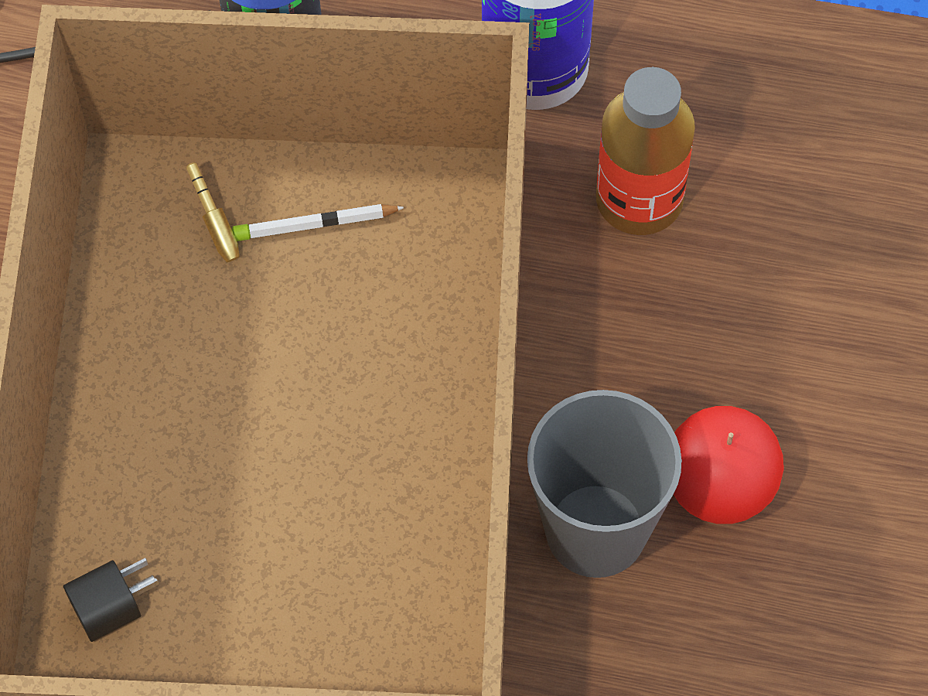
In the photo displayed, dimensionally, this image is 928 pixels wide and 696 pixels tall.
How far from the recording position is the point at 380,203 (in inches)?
52.60

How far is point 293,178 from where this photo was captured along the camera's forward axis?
4.409ft

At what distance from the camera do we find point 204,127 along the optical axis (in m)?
1.346

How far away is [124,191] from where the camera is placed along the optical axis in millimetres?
1341

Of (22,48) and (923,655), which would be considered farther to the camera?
(22,48)

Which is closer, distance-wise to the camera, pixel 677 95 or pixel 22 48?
pixel 677 95

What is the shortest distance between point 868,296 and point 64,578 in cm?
46.6

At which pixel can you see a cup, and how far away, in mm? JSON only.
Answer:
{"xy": [602, 479], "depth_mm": 1251}

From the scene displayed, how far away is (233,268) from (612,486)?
0.811 ft

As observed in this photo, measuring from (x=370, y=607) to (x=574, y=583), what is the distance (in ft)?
0.354

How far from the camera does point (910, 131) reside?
135.8 centimetres

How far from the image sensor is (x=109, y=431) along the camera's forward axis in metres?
1.275

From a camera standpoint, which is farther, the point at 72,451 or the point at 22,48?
the point at 22,48

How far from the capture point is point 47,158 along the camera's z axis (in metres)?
1.247

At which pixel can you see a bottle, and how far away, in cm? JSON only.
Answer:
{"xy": [645, 154], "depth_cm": 125.6}

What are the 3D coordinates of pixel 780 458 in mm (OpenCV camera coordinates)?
(165, 58, 1224)

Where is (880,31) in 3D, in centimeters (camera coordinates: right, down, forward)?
(24.5, -18.7, 138.9)

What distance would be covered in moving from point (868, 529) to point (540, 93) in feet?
1.027

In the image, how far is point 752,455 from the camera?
1.210m
